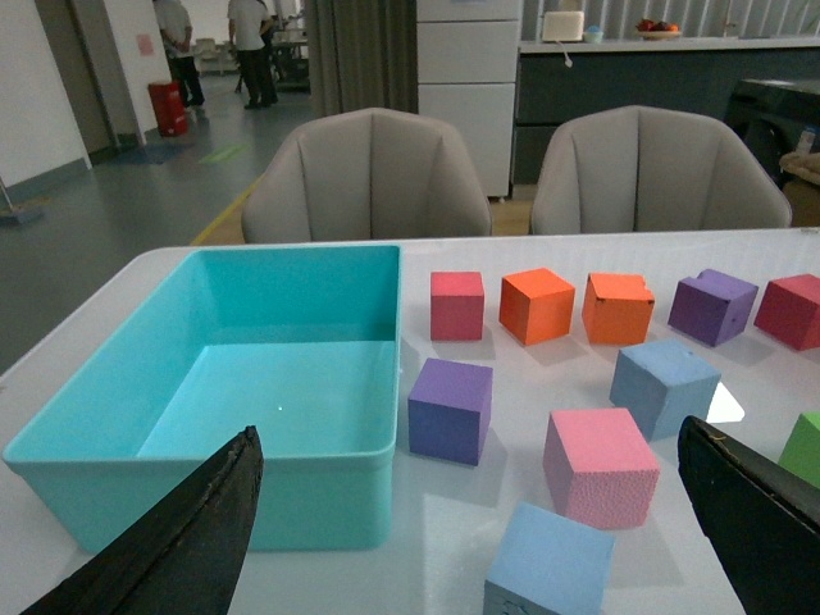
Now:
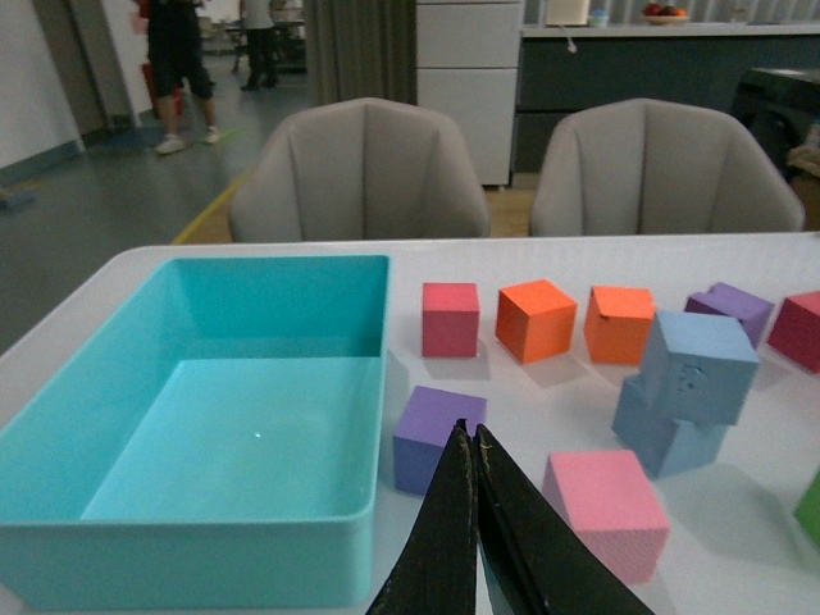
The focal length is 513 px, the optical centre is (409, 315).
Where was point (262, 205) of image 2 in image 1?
[274, 209]
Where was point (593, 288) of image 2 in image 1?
[590, 275]
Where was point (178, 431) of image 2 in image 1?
[207, 406]
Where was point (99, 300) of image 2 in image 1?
[124, 295]
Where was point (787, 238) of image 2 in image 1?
[774, 234]
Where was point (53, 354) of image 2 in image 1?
[85, 342]
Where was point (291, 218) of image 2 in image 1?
[301, 222]
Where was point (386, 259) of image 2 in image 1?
[397, 249]
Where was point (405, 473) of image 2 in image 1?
[418, 436]
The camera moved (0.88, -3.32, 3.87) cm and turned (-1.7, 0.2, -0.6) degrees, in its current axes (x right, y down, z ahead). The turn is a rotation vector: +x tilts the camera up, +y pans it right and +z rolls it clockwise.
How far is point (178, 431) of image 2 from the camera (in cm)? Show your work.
In image 1: (207, 406)
Lens distortion: small
Corrected for the turn = (207, 406) rotated by (1.7, -0.2, 0.6) degrees = (205, 388)
Disparity in y = 388 - 431 = -43 px
Pixels from centre = 388 - 315 = 73 px
Depth = (focal length * move down - pixels from centre * move ahead) / disparity = (513 * (-3.32) - 73 * 3.87) / (-43) = (-1703.16 - 282.51) / (-43) = -1985.67 / (-43) = 46.2 cm
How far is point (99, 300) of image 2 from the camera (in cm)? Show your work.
In image 1: (124, 295)
Lens distortion: small
Corrected for the turn = (124, 295) rotated by (1.7, -0.2, 0.6) degrees = (121, 277)
Disparity in y = 277 - 300 = -23 px
Pixels from centre = 277 - 315 = -38 px
Depth = (focal length * move down - pixels from centre * move ahead) / disparity = (513 * (-3.32) - (-38) * 3.87) / (-23) = (-1703.16 - (-147.06)) / (-23) = -1556.1 / (-23) = 67.7 cm
